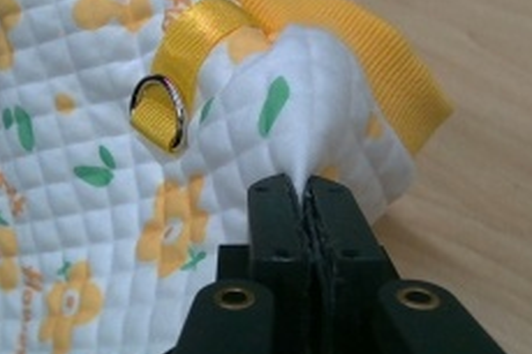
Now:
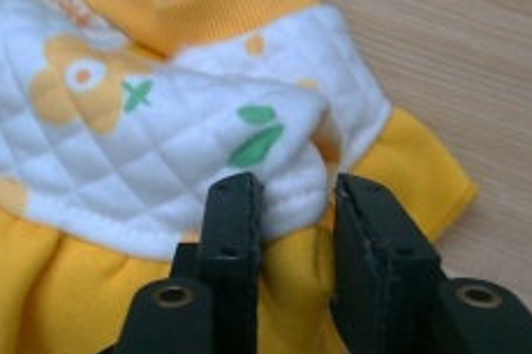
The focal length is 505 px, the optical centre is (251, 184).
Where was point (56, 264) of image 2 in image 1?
hidden
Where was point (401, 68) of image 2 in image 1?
out of view
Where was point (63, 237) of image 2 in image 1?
hidden
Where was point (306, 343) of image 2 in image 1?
hidden
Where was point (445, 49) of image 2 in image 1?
out of view
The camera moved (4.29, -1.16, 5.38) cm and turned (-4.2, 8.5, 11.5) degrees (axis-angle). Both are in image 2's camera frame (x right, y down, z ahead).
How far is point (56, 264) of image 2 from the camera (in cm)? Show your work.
Same point in image 1: hidden, so can't triangulate
Depth: about 10.6 cm
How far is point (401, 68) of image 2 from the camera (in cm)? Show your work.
Same point in image 1: out of view, so can't triangulate
Depth: about 17.2 cm
